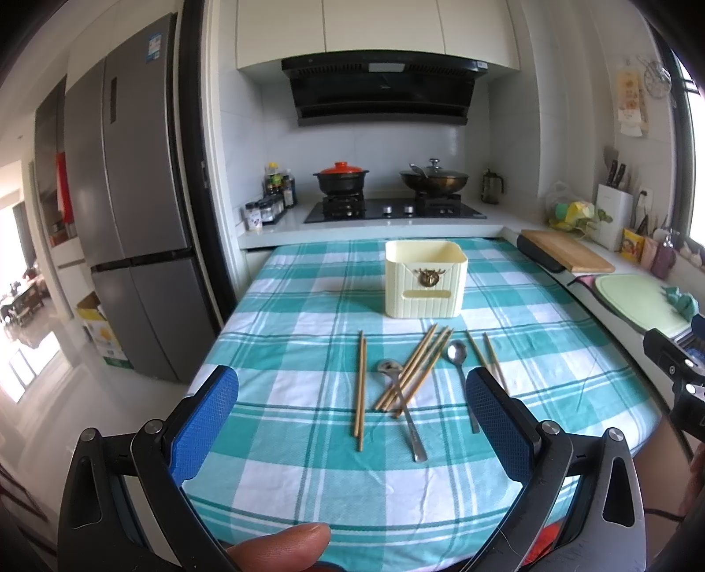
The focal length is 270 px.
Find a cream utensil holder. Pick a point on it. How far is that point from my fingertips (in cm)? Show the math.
Where the fingertips would meet: at (349, 362), depth ≈ 13.1 cm
Cream utensil holder: at (424, 273), depth ≈ 48.8 cm
Forward = object depth - fingertip depth = 48.8 - 13.1 = 35.7 cm
Right of the fingertips ≈ 13.7 cm
Down from the fingertips ≈ -6.9 cm
Straight-line distance = sqrt(forward^2 + right^2 + down^2) = sqrt(35.7^2 + 13.7^2 + (-6.9)^2) = 38.9 cm
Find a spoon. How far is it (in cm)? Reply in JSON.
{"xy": [390, 368], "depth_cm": 42.5}
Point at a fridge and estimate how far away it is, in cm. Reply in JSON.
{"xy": [135, 235], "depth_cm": 87.8}
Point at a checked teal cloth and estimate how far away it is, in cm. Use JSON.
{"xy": [285, 463], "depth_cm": 28.3}
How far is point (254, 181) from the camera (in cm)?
113.7
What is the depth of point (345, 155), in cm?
132.6
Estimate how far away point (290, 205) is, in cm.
132.8
